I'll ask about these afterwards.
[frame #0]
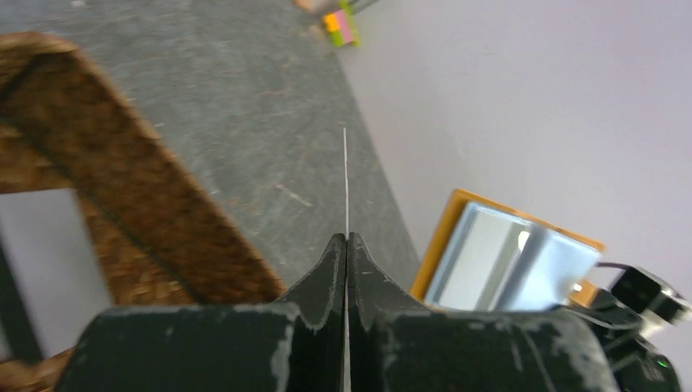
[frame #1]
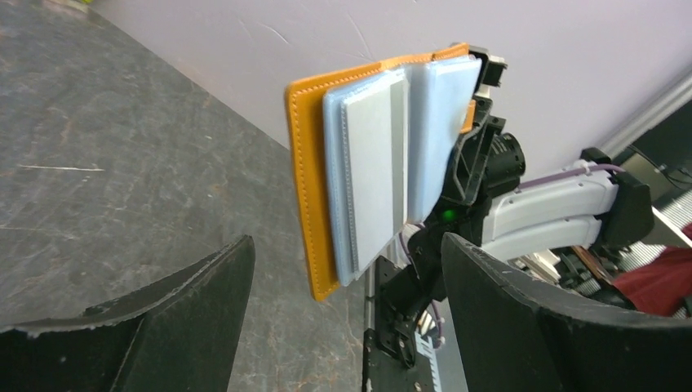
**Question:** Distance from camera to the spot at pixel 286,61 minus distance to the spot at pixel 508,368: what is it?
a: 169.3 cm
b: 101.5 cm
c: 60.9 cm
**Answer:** c

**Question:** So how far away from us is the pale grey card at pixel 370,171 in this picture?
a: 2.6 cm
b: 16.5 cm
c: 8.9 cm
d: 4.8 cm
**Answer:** b

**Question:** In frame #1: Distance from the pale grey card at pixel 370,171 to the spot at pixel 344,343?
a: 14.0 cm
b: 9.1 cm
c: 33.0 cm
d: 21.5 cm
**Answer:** c

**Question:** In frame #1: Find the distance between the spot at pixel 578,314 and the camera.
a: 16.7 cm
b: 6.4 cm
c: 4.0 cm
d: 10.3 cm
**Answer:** b

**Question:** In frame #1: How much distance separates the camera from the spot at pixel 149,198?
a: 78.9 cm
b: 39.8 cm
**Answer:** b

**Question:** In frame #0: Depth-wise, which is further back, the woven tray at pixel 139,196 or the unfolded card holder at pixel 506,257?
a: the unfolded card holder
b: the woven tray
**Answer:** a

